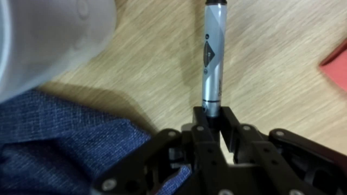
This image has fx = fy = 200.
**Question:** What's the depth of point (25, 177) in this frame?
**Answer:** roughly 18.5 cm

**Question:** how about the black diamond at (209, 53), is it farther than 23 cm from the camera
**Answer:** no

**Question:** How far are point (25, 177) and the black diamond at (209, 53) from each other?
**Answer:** roughly 20.0 cm

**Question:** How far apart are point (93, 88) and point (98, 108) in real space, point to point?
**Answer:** roughly 2.2 cm

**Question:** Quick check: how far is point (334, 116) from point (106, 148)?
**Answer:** roughly 24.0 cm

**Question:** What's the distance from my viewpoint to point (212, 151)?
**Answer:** roughly 9.7 cm

